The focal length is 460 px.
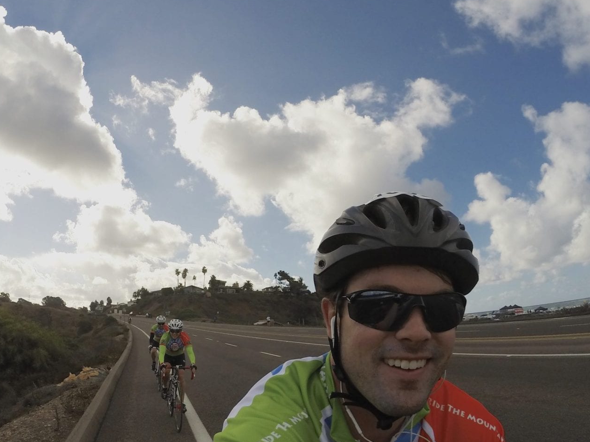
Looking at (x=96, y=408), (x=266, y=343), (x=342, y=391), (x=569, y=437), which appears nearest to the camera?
(x=342, y=391)

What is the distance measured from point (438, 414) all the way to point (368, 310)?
63 cm

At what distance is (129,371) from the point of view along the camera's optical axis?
1623 centimetres

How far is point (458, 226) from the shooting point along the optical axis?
2.23m

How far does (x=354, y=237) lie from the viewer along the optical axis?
2.10m

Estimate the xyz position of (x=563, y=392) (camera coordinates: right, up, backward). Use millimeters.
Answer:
(4664, -3031, -8523)

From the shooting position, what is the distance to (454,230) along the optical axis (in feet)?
7.13

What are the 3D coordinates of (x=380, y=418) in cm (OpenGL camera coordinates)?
(32, -76, -179)

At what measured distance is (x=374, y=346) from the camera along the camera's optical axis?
1.83 m

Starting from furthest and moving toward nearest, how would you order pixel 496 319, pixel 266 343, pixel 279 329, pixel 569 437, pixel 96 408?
1. pixel 279 329
2. pixel 496 319
3. pixel 266 343
4. pixel 96 408
5. pixel 569 437

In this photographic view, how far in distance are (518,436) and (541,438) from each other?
0.25 meters

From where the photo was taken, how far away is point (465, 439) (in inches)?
79.1

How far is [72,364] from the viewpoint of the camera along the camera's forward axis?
2284 cm

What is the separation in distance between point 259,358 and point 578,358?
34.9 feet

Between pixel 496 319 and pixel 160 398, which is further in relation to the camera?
pixel 496 319

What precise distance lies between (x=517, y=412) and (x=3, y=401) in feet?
56.7

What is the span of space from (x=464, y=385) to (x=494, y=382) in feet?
2.59

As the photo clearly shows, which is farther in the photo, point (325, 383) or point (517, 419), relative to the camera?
point (517, 419)

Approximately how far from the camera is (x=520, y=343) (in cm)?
1713

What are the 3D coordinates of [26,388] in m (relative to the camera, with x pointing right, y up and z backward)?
(-12.63, -7.92, -20.33)

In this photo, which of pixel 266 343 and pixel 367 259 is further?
pixel 266 343

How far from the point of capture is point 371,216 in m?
2.24

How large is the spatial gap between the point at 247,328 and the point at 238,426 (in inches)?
2018
